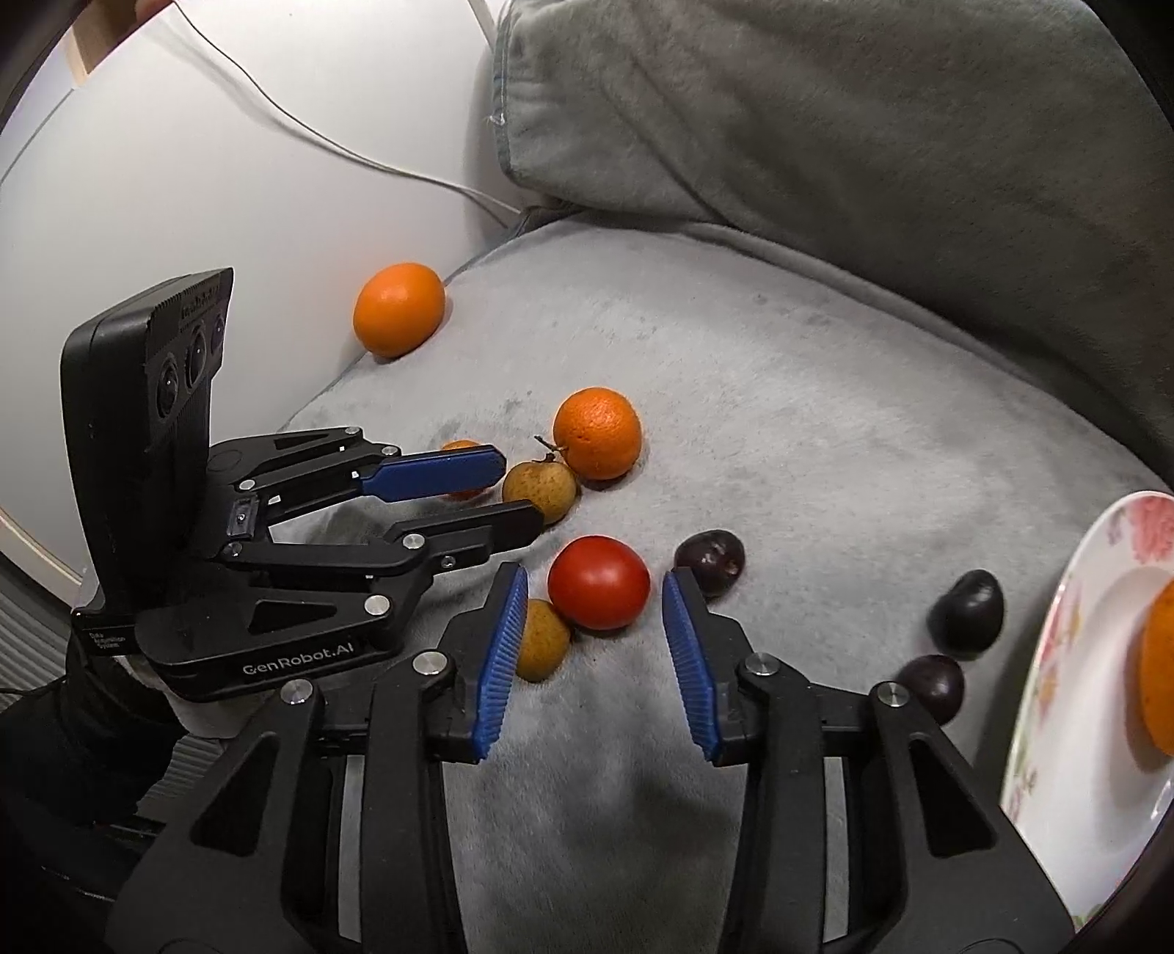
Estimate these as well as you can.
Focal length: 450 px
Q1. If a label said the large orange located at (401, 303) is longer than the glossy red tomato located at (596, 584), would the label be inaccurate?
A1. No

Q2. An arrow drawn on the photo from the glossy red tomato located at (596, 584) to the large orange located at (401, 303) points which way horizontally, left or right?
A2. Left

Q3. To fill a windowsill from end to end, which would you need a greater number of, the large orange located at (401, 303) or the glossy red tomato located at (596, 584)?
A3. The glossy red tomato

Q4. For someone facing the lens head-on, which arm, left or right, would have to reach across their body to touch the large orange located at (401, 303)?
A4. Left

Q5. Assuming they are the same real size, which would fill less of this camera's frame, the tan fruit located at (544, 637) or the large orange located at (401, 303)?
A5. The large orange

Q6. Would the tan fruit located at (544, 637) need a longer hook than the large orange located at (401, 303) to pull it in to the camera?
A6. No

